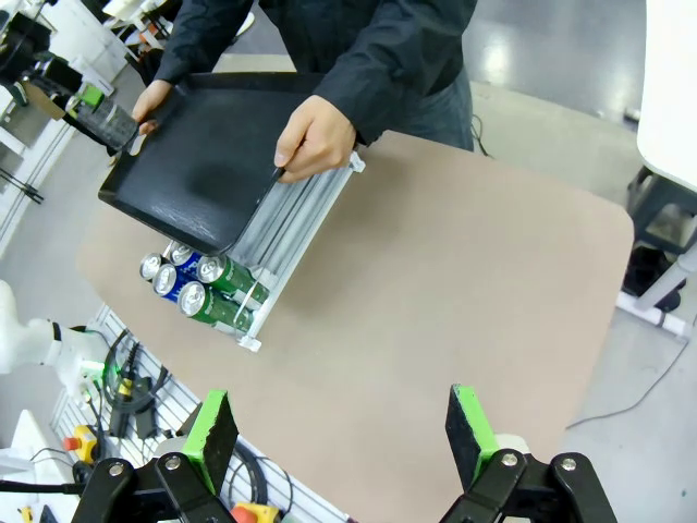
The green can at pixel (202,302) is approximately 45 mm in width.
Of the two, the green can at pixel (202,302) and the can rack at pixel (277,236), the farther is the can rack.
